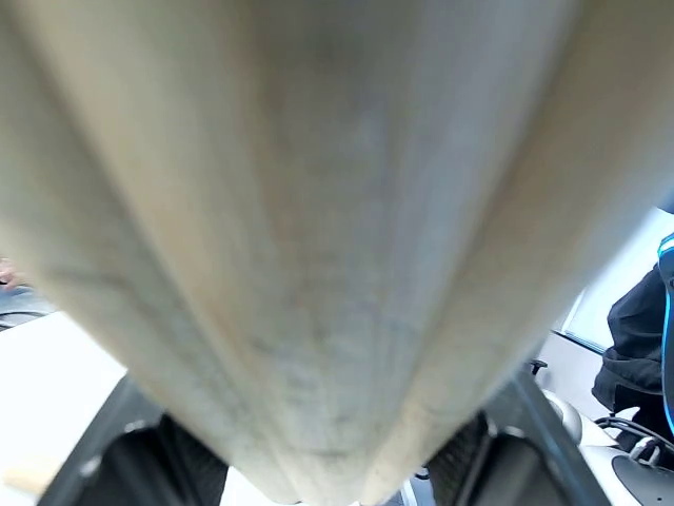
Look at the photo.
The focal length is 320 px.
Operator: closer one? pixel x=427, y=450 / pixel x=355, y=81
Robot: Pixel x=355, y=81 is the nearer one.
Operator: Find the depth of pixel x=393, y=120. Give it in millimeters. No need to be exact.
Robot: Its depth is about 36 millimetres.
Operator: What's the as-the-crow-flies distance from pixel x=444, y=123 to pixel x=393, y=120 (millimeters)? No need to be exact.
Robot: Close to 6 millimetres.
